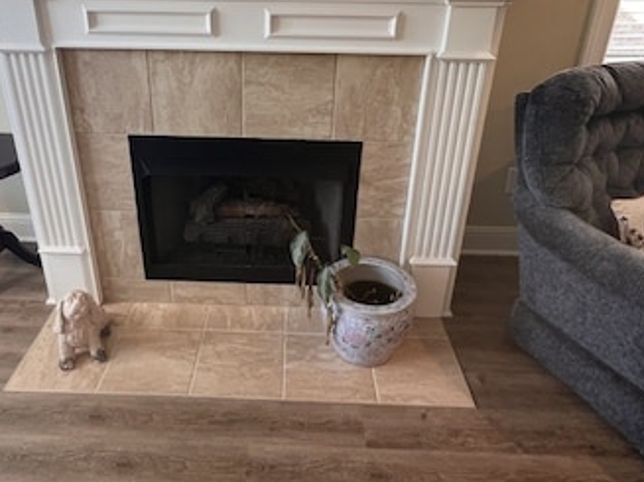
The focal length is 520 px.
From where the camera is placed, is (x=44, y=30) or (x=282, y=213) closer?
(x=44, y=30)

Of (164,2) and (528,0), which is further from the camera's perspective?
(528,0)

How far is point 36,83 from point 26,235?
1.11 meters

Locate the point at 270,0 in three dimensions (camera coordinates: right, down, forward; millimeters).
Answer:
(-164, -759, 1549)

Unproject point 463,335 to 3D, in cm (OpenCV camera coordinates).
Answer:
(54, 35, 217)

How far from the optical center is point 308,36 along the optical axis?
163 cm

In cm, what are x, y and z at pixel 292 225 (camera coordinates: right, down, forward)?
(-13, -8, 212)

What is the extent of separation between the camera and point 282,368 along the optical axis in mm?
1945

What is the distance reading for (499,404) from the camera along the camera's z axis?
189cm

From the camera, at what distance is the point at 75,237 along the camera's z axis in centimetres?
197

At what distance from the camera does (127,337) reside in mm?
2015

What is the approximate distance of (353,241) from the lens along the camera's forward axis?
209cm

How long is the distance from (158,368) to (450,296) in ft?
3.83

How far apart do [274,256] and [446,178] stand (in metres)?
0.75

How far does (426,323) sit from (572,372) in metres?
0.54

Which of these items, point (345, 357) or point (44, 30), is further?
point (345, 357)

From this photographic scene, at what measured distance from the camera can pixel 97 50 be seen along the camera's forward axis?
5.32 ft

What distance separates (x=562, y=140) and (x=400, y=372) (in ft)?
3.15

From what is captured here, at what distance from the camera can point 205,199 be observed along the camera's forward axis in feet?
6.82

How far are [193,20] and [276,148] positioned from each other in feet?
1.74

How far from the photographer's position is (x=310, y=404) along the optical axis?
5.99 ft
